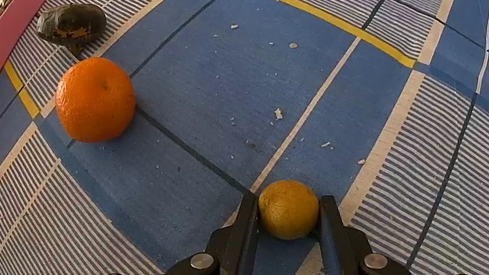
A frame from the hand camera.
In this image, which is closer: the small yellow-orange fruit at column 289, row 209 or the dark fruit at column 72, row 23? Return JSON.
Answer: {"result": "small yellow-orange fruit"}
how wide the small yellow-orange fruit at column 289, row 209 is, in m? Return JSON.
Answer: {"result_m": 0.023}
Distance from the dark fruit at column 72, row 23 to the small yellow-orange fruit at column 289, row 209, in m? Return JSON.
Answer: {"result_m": 0.158}
